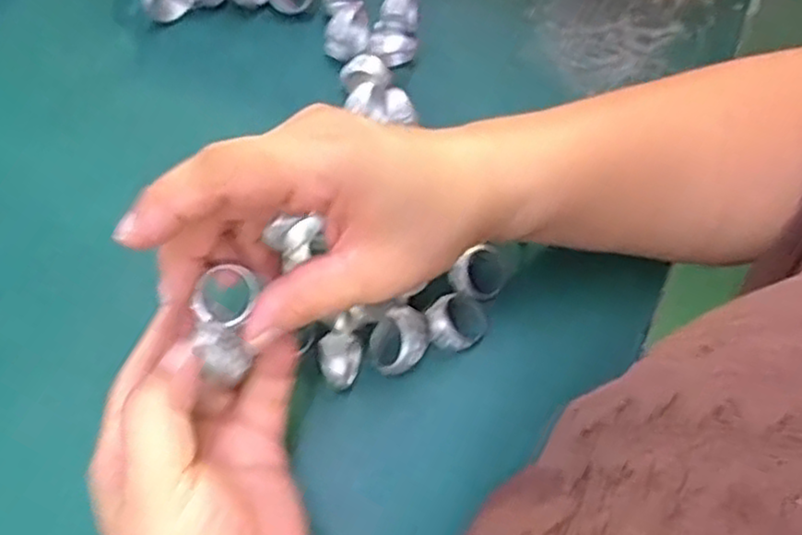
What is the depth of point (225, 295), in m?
0.25
